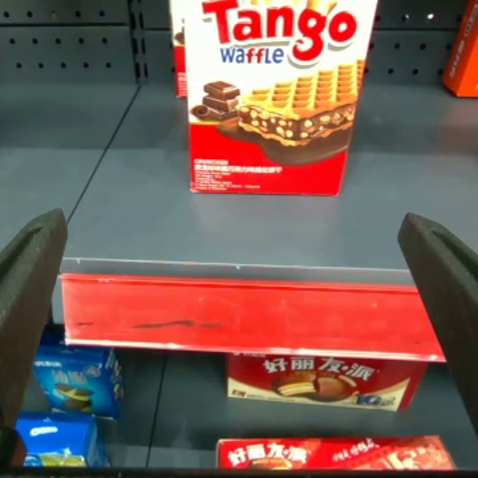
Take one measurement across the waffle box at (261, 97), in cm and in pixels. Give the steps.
True span: about 9.6 cm
Edges: (187, 97), (359, 97)
Apparent span = 359 - 187 = 172 px
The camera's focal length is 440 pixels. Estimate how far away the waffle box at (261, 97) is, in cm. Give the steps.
Depth = focal length * true span / apparent span = 440 * 9.6 / 172 = 24.6 cm
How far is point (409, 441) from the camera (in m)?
0.455
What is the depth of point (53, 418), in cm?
47.4
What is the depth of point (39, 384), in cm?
58.6
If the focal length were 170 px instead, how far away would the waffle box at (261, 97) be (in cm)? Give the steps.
Depth = focal length * true span / apparent span = 170 * 9.6 / 172 = 9.5 cm
